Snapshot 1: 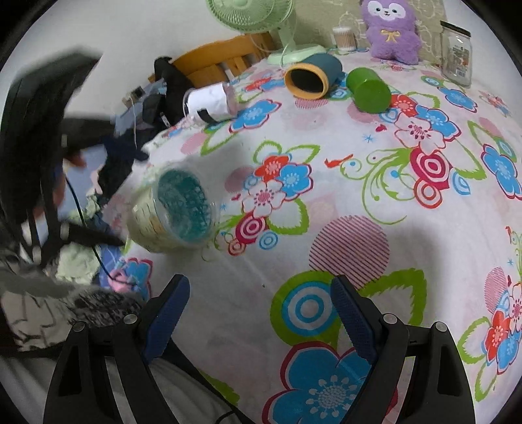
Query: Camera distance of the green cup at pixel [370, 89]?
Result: 6.6 in.
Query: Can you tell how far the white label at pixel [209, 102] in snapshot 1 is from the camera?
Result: 10.3 in.
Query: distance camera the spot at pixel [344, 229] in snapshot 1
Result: 5.7 in.
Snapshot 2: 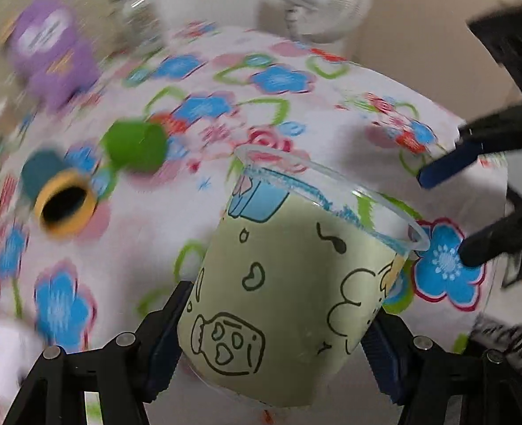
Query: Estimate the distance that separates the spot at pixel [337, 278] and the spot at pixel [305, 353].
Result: 1.0 in.
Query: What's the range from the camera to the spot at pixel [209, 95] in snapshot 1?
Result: 10.2 in.
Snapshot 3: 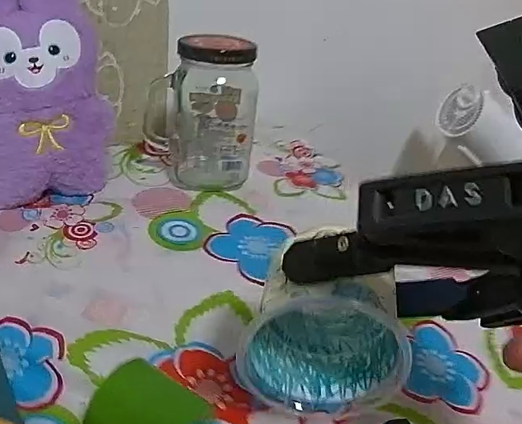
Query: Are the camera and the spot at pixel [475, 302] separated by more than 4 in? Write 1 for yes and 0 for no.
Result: 1
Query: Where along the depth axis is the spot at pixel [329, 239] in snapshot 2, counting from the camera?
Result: 2.8 in.
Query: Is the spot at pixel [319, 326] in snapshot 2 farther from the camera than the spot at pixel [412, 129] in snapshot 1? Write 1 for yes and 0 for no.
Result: 0
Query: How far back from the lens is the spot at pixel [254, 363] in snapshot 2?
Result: 2.9 in.
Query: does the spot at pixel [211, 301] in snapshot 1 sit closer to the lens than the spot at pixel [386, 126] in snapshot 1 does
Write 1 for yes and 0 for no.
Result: 1
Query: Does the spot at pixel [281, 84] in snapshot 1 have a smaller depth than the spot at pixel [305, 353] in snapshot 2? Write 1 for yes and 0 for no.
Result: 0
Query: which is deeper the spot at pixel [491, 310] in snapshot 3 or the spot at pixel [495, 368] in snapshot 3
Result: The spot at pixel [495, 368] in snapshot 3.
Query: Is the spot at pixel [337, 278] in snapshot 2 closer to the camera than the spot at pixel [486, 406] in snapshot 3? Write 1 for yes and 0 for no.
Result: 1
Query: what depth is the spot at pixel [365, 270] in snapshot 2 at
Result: 2.8 in.
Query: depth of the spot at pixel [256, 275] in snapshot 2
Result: 2.9 in.
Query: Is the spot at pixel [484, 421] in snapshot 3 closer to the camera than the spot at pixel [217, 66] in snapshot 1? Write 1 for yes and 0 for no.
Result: 1
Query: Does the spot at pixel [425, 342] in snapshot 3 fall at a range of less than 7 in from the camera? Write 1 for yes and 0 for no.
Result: 0
